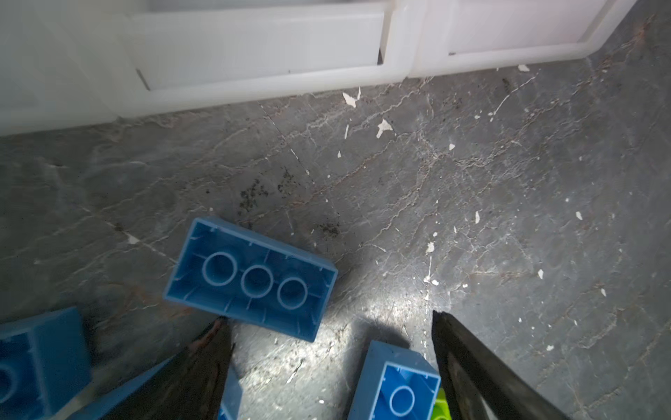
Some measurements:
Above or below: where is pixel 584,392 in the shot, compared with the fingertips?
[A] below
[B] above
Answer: [A] below
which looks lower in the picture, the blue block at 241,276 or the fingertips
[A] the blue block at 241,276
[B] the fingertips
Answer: [B] the fingertips
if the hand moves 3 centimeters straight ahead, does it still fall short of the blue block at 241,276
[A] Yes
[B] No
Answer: [B] No
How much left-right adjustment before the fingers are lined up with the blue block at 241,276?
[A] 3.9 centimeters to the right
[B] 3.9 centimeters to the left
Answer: [B] 3.9 centimeters to the left
